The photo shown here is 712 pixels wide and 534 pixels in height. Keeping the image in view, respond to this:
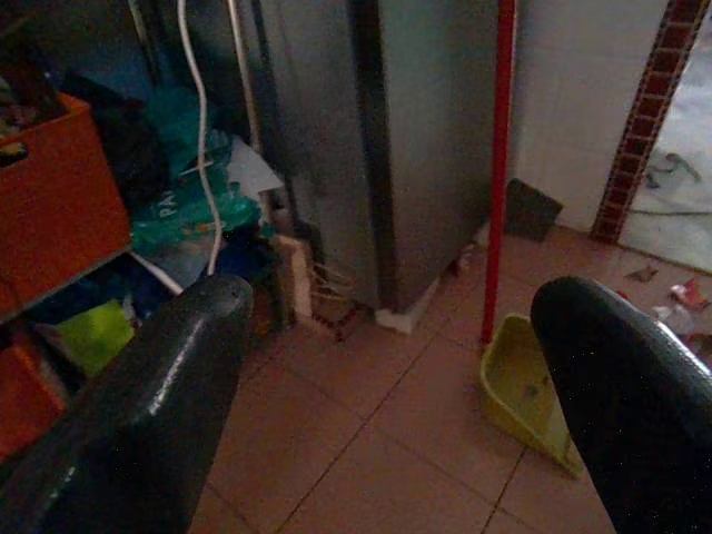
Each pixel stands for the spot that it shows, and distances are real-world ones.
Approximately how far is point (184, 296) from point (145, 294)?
0.808 metres

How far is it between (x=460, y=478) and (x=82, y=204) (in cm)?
79.5

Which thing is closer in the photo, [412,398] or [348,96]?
[348,96]

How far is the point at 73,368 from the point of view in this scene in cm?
76.8

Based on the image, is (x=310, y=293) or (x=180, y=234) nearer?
(x=180, y=234)

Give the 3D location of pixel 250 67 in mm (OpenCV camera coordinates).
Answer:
(-210, -388, 873)

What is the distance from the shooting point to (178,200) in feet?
2.460

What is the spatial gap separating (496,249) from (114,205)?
621 mm

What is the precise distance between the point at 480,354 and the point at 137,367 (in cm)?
107.0

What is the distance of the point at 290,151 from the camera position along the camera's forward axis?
0.952m

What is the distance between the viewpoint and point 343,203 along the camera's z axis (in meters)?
0.942

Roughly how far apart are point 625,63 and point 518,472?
3.137 ft

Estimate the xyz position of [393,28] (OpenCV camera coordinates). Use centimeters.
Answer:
(5.2, -36.7, 69.1)

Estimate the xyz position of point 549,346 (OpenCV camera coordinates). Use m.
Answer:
(0.040, 0.017, 0.096)

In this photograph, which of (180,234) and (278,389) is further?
(278,389)

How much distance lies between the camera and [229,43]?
823mm

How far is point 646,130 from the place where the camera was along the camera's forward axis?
3.641 ft

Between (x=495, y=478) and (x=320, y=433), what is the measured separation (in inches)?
14.04

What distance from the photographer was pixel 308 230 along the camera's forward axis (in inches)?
42.49

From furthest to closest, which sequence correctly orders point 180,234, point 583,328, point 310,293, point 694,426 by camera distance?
point 310,293
point 180,234
point 583,328
point 694,426

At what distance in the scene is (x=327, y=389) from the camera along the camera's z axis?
3.377ft

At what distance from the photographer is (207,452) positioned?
0.249 feet

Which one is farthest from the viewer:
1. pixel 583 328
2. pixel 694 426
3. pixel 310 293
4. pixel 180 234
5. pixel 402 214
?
pixel 310 293
